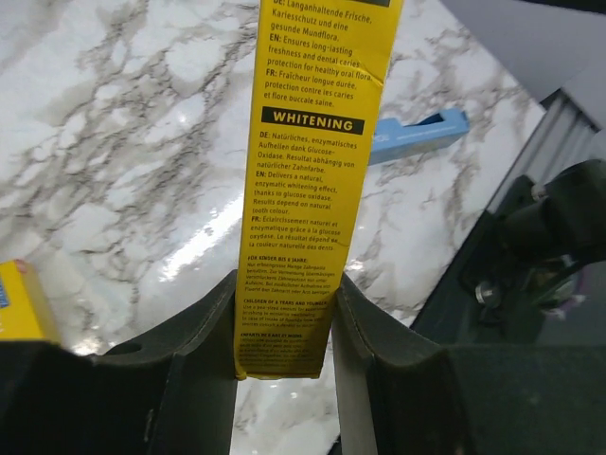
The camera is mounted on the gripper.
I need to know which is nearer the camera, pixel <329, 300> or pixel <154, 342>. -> pixel <154, 342>
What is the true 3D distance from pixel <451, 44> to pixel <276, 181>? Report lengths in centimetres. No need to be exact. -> 54 cm
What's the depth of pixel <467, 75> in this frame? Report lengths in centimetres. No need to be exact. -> 51 cm
